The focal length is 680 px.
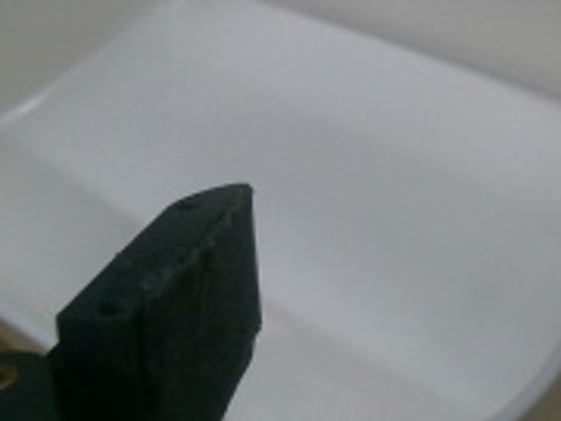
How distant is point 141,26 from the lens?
337 millimetres

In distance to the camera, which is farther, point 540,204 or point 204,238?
point 540,204

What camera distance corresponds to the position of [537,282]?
0.207 metres

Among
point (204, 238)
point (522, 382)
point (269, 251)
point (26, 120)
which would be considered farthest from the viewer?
point (26, 120)

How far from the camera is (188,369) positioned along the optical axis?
3.09 inches

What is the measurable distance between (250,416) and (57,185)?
128 millimetres

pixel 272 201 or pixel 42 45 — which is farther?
pixel 42 45

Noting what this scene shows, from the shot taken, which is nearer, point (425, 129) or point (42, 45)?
point (425, 129)

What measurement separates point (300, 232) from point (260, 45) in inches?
4.20

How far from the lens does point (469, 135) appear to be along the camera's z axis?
0.250m

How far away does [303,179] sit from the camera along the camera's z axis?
256 mm

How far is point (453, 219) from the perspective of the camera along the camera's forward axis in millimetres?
230

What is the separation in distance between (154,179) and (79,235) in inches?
1.29

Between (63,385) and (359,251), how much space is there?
16.6cm

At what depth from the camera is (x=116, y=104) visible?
306 mm

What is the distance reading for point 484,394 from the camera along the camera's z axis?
0.629 feet

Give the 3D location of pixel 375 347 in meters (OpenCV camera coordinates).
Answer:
(0.030, 0.042, 0.210)

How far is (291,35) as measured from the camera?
0.308 m

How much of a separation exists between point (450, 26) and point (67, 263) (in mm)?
171

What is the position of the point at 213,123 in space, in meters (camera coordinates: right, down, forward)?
(-0.026, -0.036, 0.285)

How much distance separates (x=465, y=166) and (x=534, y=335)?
70mm

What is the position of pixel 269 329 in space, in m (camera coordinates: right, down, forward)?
(-0.002, 0.038, 0.224)

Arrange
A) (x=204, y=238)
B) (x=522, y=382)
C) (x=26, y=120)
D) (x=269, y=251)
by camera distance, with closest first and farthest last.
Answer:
1. (x=204, y=238)
2. (x=522, y=382)
3. (x=269, y=251)
4. (x=26, y=120)
